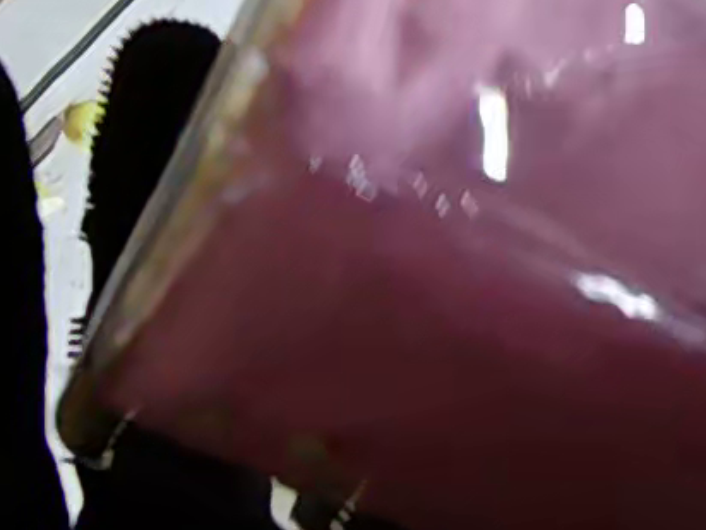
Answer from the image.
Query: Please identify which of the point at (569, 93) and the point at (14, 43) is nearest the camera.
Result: the point at (569, 93)
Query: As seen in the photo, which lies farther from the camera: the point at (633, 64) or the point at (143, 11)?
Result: the point at (143, 11)
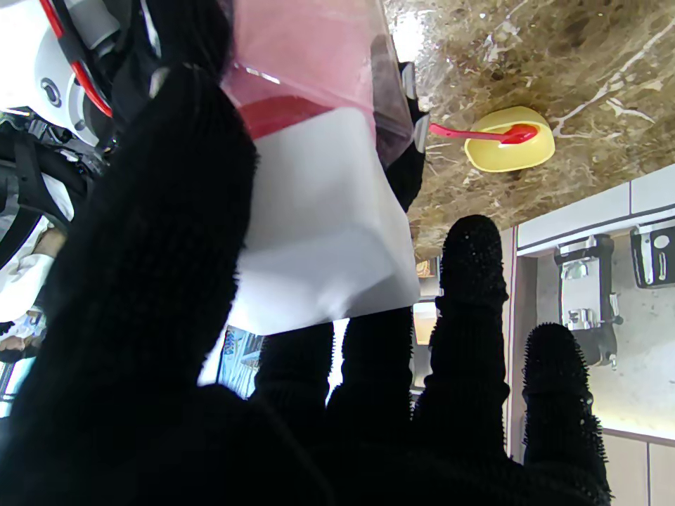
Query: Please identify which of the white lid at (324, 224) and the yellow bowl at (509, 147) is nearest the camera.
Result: the white lid
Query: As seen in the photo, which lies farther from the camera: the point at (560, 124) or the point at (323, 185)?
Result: the point at (560, 124)
